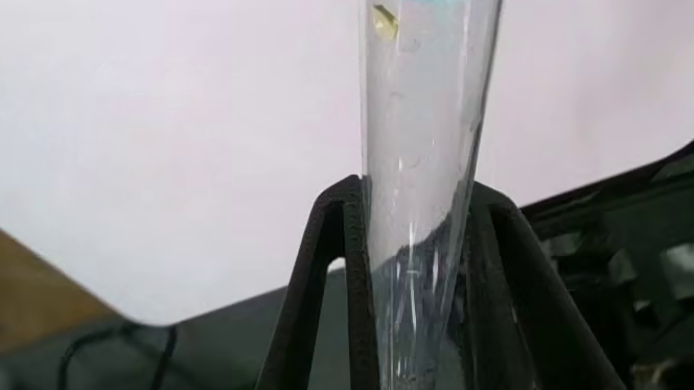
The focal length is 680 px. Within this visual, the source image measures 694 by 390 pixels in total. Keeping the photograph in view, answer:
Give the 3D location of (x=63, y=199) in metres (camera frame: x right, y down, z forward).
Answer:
(-0.177, 0.003, 0.425)

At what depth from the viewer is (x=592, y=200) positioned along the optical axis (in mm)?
369

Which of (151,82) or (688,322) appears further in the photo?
(688,322)

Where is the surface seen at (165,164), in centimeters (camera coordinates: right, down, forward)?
(-10.4, -1.7, 39.0)

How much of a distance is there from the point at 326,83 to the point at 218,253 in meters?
0.16

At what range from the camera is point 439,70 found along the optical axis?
93 millimetres

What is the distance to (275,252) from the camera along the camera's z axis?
1.422 ft

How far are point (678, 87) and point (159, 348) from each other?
192.4 centimetres

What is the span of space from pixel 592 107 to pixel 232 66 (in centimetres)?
17.5

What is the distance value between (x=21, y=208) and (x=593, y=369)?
1.405ft

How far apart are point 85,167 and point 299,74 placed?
0.15m

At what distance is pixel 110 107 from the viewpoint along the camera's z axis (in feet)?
1.20

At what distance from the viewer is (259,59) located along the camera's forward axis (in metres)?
0.33

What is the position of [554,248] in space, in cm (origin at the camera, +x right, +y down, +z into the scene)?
(12.2, 3.2, 39.3)

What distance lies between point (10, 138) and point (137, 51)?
0.369 feet

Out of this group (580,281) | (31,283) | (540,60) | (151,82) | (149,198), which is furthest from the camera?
(31,283)

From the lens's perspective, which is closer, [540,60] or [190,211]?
[540,60]

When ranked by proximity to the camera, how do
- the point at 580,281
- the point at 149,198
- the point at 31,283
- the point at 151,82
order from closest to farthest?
the point at 151,82 → the point at 580,281 → the point at 149,198 → the point at 31,283

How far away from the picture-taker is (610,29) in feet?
0.96

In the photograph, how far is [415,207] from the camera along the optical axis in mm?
111

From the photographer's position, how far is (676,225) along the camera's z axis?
1.199 feet

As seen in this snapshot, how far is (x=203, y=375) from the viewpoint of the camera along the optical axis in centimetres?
209.3

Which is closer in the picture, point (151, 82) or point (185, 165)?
point (151, 82)
